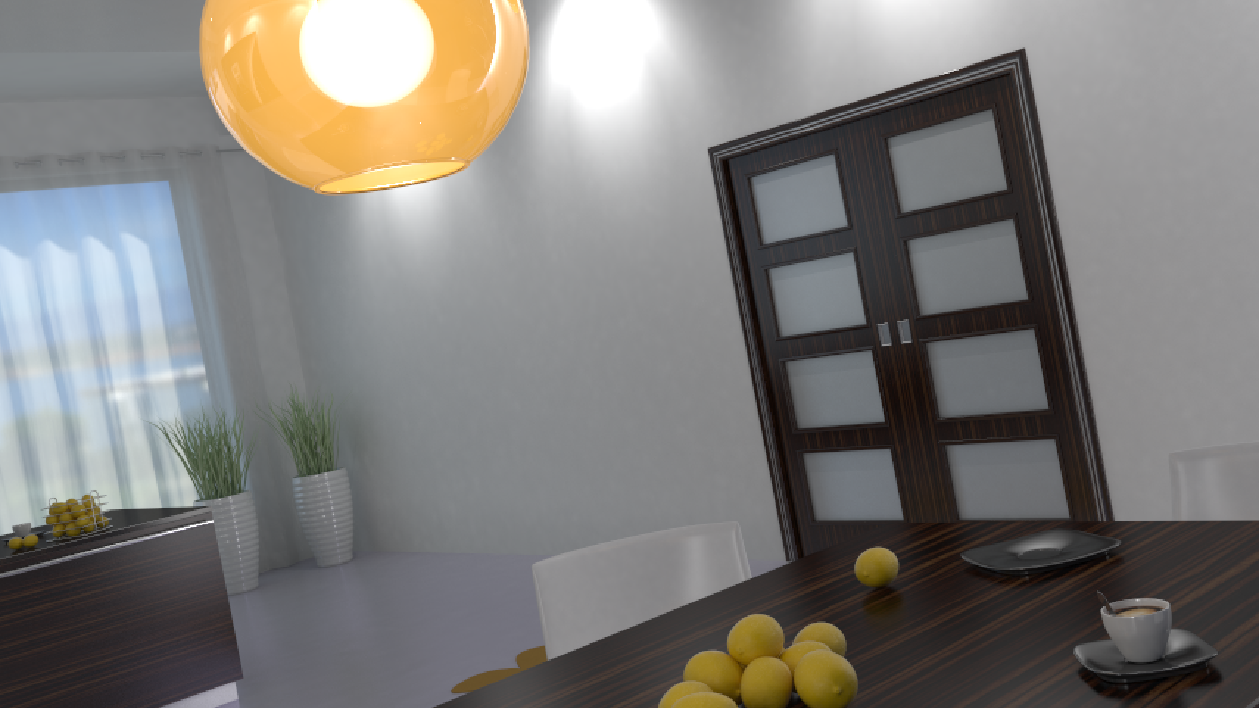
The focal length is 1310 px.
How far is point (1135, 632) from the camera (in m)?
1.598
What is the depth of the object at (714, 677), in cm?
175.9
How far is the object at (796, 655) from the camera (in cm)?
175.7
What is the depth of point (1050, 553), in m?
2.248
